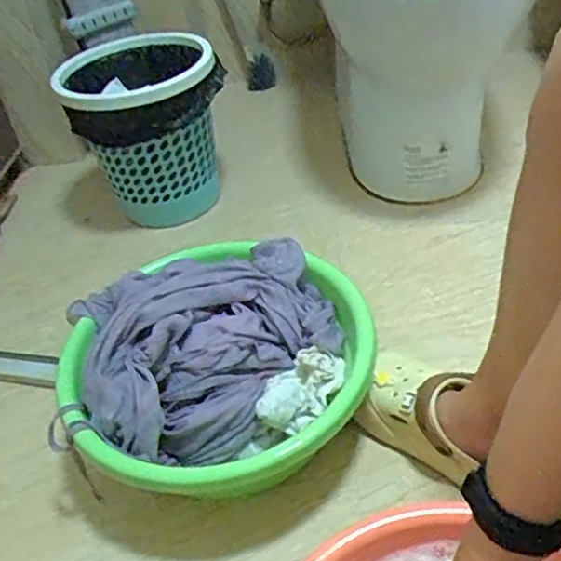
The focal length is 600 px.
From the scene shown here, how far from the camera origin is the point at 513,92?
1092 millimetres

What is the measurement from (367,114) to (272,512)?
74.4cm

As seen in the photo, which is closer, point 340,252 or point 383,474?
point 383,474

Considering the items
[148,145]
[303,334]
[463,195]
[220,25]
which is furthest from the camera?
[220,25]

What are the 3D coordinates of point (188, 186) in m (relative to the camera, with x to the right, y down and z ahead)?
(-0.161, -0.164, 1.054)

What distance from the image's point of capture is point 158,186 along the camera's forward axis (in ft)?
3.330

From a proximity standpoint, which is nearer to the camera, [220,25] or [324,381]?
[324,381]

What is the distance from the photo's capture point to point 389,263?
95.7 cm

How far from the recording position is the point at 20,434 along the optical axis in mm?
798

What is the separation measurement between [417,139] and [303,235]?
0.823ft

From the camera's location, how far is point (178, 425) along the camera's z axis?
2.237 feet

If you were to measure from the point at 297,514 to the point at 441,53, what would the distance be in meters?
0.827

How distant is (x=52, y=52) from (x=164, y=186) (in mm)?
351

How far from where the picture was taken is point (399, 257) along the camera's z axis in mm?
964

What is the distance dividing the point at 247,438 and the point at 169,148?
0.510m

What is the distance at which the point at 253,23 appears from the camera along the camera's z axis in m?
1.494

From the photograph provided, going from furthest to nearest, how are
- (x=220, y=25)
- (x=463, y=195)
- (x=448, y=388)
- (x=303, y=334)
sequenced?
(x=220, y=25) > (x=463, y=195) > (x=303, y=334) > (x=448, y=388)

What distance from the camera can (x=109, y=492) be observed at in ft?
2.324

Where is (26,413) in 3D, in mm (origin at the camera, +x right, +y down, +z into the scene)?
(-345, 181, 821)

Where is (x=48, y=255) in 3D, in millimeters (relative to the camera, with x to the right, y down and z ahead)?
(-425, -46, 1109)

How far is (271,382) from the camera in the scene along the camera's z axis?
0.713m

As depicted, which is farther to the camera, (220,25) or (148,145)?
(220,25)

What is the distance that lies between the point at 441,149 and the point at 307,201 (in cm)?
24.7
